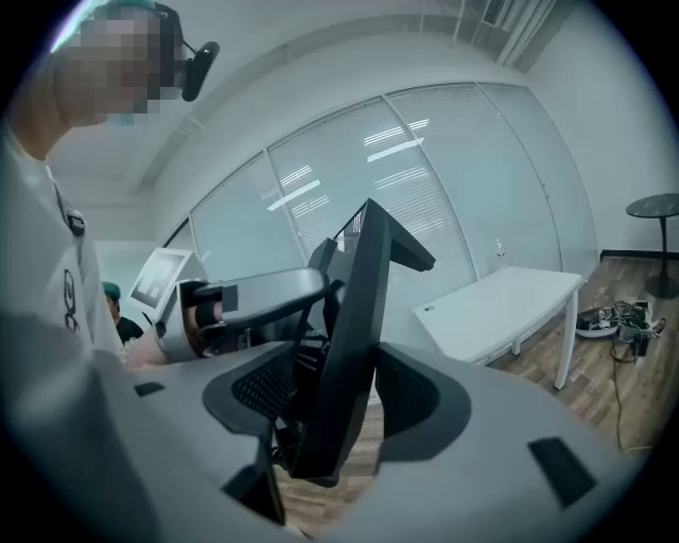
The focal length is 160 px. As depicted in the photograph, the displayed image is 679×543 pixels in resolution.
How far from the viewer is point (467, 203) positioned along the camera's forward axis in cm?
92.7

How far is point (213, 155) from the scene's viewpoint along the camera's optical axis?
1234 millimetres

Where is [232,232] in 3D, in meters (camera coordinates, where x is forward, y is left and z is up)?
(1.263, 0.957, 0.316)

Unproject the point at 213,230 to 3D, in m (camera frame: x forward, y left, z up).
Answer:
(1.302, 1.225, 0.364)

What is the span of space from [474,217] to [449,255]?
0.344 meters

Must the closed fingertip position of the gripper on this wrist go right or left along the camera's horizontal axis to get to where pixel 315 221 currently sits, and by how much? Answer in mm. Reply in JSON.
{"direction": "left", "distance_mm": 170}

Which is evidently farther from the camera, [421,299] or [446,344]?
[421,299]

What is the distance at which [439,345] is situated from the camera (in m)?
0.595

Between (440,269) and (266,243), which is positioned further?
(266,243)

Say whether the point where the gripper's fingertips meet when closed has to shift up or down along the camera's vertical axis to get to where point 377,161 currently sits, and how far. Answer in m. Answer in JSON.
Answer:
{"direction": "up", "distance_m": 0.826}

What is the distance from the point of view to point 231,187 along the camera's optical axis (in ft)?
4.044

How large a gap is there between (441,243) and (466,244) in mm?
180

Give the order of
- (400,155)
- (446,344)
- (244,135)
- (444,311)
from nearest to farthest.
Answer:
(446,344)
(444,311)
(400,155)
(244,135)

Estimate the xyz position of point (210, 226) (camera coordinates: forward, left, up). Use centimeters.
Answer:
(130.6, 127.7, 41.2)

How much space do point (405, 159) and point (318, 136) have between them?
711 mm

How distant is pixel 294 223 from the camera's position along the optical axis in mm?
1163

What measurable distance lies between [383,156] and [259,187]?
1020 millimetres

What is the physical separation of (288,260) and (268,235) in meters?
0.259

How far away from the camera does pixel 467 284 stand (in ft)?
3.260

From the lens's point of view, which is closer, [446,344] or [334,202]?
[446,344]

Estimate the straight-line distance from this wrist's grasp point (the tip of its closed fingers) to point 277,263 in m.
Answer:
1.207

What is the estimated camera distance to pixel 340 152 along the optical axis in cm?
106.1

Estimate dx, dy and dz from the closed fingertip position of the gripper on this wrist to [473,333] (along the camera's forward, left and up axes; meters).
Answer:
(0.449, -0.596, -0.236)

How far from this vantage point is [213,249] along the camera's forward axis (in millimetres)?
1318

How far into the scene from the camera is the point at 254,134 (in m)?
1.144

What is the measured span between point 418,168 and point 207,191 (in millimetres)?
1947

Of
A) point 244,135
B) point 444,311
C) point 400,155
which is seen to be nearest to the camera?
point 444,311
